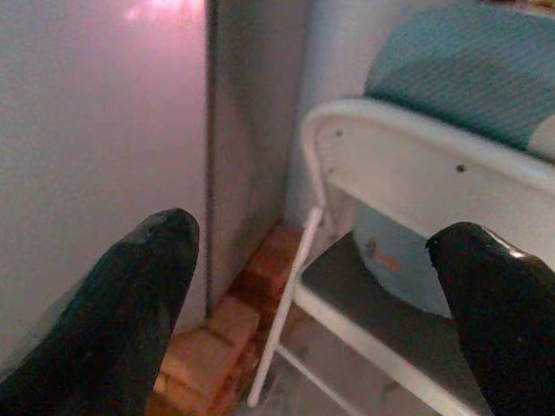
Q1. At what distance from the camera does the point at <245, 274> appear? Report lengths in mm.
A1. 878

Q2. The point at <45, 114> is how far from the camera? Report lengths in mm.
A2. 411

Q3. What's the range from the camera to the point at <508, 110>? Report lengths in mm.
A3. 311

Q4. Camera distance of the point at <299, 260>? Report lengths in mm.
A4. 657

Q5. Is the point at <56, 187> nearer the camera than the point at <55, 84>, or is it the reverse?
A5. point at <55, 84>

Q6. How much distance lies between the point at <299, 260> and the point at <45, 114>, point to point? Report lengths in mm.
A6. 421

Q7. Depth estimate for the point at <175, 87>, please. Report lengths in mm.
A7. 456

